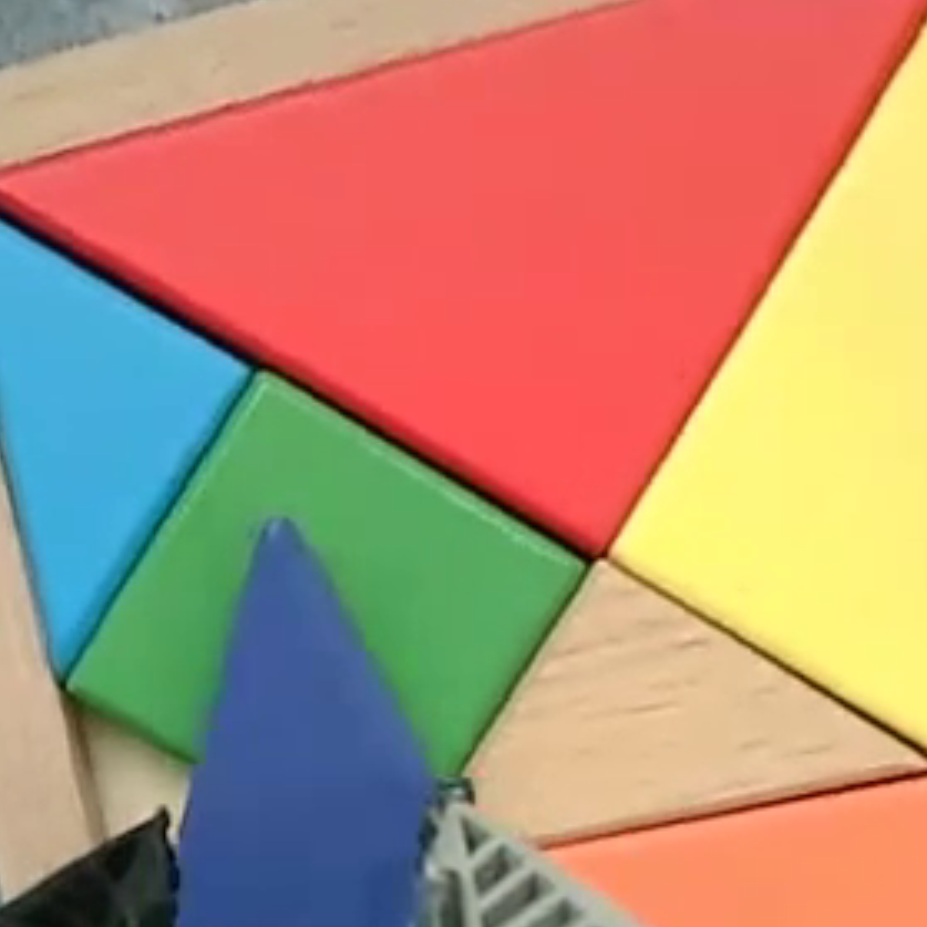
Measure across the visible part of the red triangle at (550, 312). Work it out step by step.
Actual span ≈ 4.7 cm
Edges: (476, 42), (611, 532)
Span in pixels = √((611 − 476)² + (532 − 42)²) = 508 px
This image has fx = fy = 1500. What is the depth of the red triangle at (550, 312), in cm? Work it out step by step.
Distance = focal length × actual span / span in pixels = 1500 × 4.7 / 508 = 13.9 cm
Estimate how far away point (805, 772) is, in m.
0.134
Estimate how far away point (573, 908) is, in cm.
10.9
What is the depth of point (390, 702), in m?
0.129
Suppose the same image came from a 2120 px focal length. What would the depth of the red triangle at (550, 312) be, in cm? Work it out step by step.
Distance = focal length × actual span / span in pixels = 2120 × 4.7 / 508 = 19.6 cm
